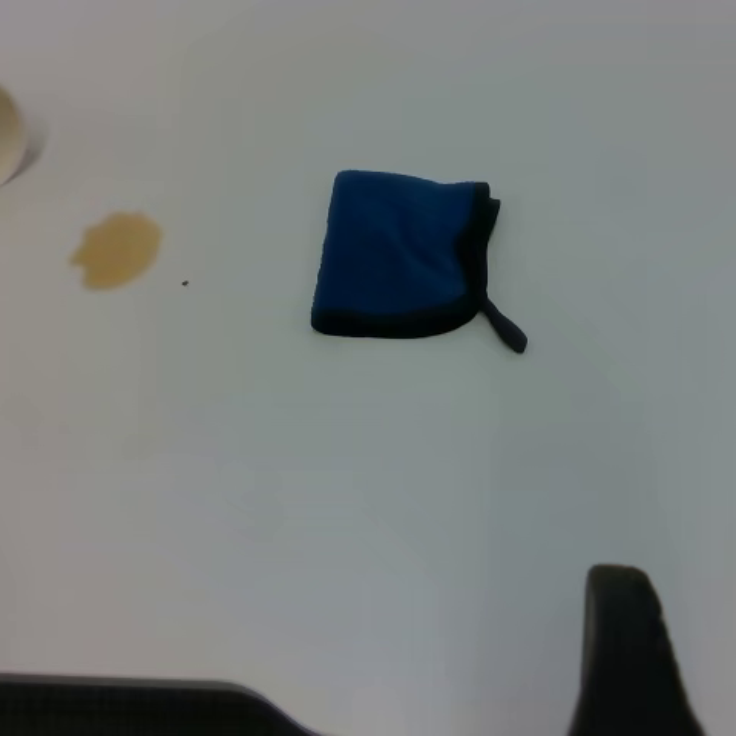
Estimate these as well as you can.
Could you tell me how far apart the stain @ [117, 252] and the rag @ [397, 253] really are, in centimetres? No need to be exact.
Approximately 18 cm.

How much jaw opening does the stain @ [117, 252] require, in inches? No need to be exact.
Maybe 2 in.

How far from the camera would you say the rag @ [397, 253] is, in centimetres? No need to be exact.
It's roughly 59 cm from the lens.

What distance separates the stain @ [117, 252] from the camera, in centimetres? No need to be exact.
About 60 cm from the camera.

